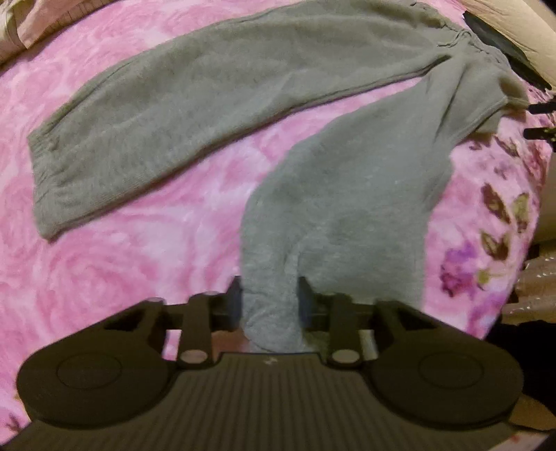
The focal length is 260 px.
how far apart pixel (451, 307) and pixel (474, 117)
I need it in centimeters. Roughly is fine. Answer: That's roughly 23 centimeters.
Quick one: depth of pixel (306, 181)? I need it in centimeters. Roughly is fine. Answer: Roughly 19 centimeters from the viewpoint.
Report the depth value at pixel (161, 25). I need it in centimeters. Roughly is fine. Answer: I'd say 26 centimeters.
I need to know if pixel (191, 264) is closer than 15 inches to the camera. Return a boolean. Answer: True
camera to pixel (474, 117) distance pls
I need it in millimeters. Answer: Roughly 227 millimeters from the viewpoint.
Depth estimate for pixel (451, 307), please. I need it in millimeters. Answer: Roughly 187 millimeters from the viewpoint.
